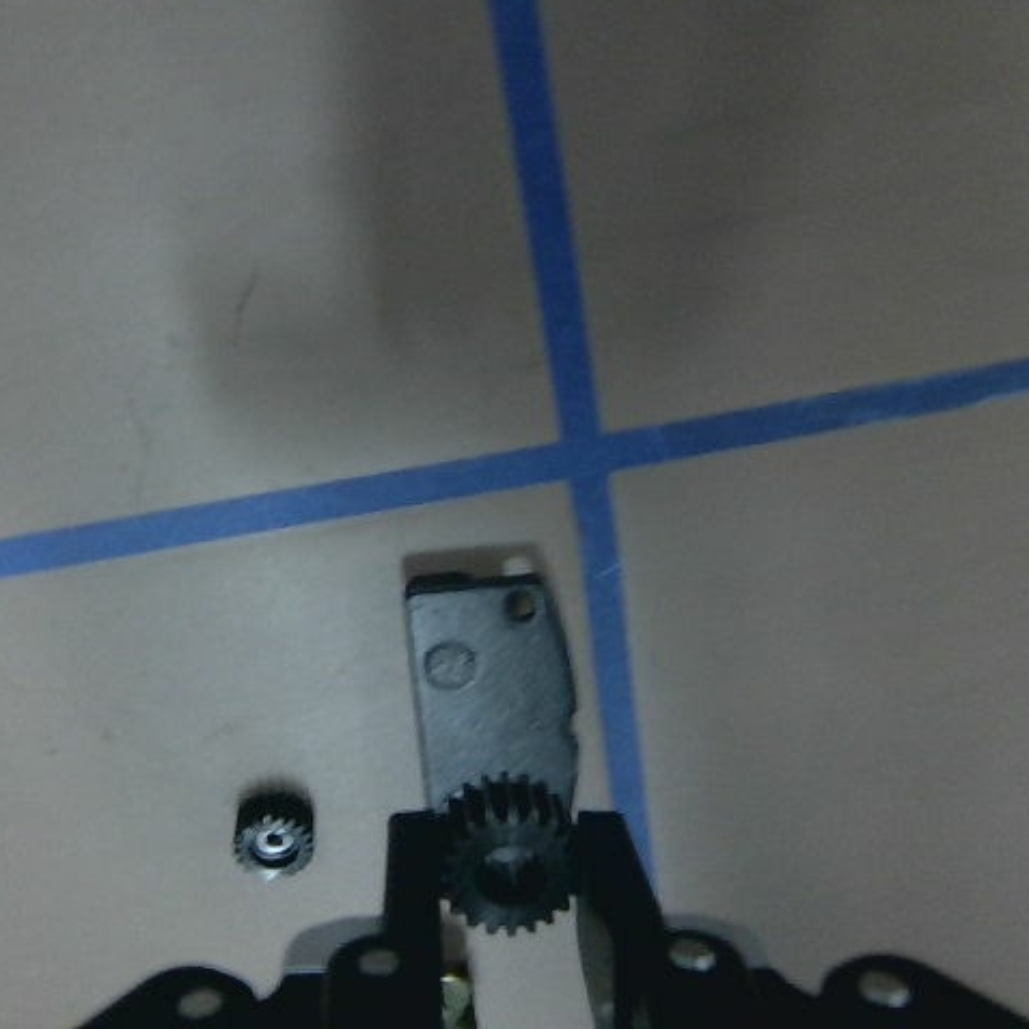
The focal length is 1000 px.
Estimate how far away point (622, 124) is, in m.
0.21
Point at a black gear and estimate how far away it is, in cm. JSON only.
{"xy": [505, 879], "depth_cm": 15.6}
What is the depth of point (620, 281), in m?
0.23
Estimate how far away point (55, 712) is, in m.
0.26
